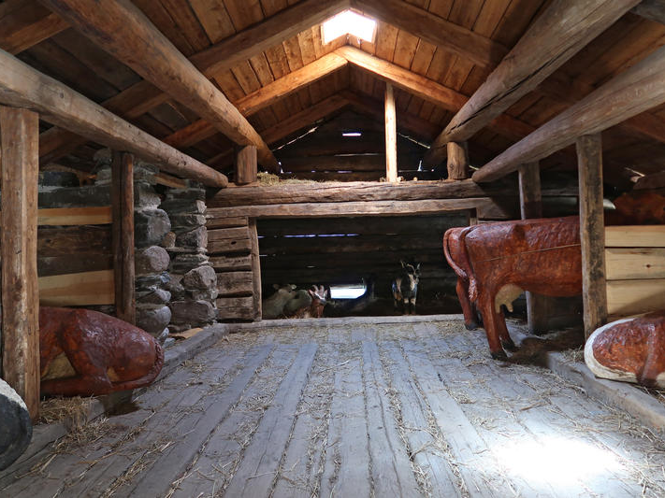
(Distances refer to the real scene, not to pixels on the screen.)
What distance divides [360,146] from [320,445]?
22.3 ft

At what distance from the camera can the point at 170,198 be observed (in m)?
5.89

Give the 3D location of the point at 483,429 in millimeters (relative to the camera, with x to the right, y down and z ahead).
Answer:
(1037, 1239, 2481)

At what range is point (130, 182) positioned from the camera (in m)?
4.05

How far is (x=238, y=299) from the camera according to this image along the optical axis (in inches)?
245

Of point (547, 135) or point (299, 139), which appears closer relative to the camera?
point (547, 135)

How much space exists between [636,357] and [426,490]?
2.01 metres

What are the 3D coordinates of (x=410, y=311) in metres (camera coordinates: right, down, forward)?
(1.79, 1.44, 8.37)

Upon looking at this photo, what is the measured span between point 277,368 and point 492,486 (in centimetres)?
260

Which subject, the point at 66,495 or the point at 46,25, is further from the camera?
the point at 46,25

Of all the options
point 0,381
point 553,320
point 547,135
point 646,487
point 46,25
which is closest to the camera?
point 646,487

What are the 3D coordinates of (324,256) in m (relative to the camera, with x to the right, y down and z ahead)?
(-0.20, 0.19, 9.52)

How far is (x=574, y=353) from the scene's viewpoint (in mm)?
3534

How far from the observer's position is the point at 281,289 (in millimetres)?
8367

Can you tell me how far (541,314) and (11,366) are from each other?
5138 millimetres

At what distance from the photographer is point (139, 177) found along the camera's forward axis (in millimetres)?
4389

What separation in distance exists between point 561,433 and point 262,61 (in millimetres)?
5153

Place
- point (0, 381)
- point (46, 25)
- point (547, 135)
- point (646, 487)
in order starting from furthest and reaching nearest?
point (547, 135) → point (46, 25) → point (0, 381) → point (646, 487)

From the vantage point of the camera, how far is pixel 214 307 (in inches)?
236

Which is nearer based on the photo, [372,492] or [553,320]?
[372,492]

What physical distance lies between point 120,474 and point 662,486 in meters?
2.90

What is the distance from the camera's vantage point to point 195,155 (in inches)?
260

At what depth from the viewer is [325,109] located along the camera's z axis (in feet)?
23.9
